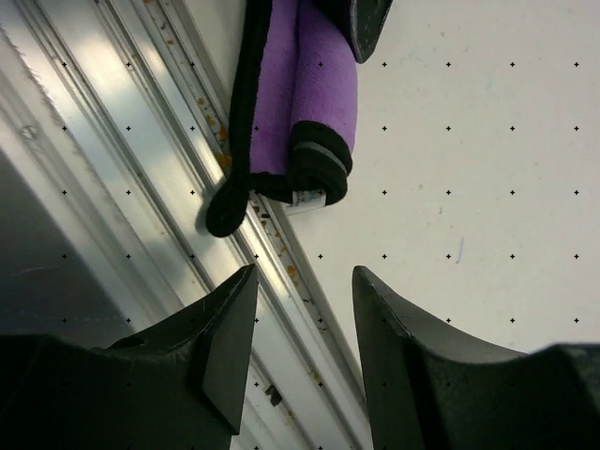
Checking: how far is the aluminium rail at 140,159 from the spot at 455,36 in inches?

10.3 inches.

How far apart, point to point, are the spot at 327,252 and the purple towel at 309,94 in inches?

4.3 inches.

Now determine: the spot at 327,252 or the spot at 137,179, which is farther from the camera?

The spot at 327,252.

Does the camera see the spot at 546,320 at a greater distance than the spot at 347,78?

Yes.

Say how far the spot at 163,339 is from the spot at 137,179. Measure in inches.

5.7 inches.

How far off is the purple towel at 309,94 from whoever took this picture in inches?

7.7 inches.

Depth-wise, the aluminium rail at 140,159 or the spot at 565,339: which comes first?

The aluminium rail at 140,159.

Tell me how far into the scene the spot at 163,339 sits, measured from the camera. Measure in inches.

3.0 inches.

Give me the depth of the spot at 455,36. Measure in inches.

11.7 inches.

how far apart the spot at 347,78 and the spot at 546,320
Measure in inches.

14.4 inches.

